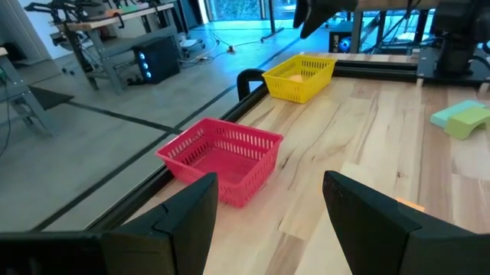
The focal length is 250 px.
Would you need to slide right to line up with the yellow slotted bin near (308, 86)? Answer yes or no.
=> yes
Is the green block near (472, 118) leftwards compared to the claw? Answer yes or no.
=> no
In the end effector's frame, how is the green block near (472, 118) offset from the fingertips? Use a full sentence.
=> The hand-frame displacement from the fingertips to the green block near (472, 118) is 32.8 cm to the right, 4.1 cm down and 26.4 cm forward.
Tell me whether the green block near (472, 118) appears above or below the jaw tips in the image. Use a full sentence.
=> In the image, the green block near (472, 118) is above the jaw tips.
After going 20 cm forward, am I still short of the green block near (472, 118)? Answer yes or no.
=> yes
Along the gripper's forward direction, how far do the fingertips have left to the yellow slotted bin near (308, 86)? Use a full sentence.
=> To be level with the yellow slotted bin near (308, 86), the gripper must still advance 43.1 cm.
